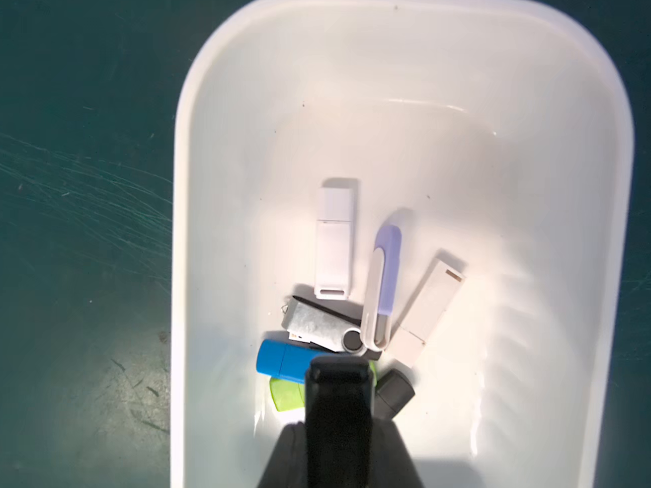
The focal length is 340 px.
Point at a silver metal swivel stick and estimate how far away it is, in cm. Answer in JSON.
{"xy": [322, 325], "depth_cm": 18.8}
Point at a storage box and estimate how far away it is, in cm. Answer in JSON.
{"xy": [416, 99], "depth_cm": 18.0}
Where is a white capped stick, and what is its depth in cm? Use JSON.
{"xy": [334, 240], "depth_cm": 18.9}
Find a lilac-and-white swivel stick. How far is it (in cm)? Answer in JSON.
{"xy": [382, 287], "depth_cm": 19.1}
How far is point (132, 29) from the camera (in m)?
0.184
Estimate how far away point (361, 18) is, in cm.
13.1
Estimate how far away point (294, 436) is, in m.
0.085
